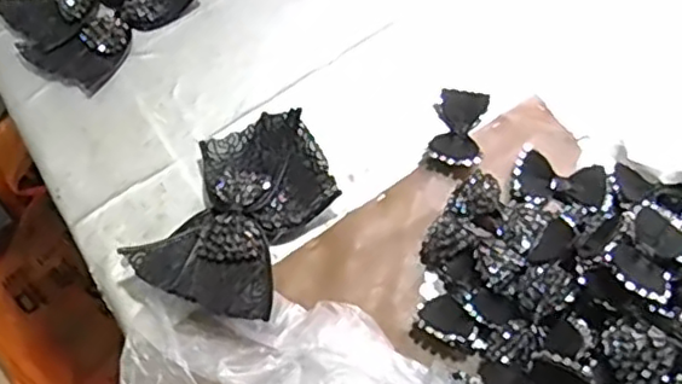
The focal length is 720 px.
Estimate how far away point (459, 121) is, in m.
0.694
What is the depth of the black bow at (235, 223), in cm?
67.2
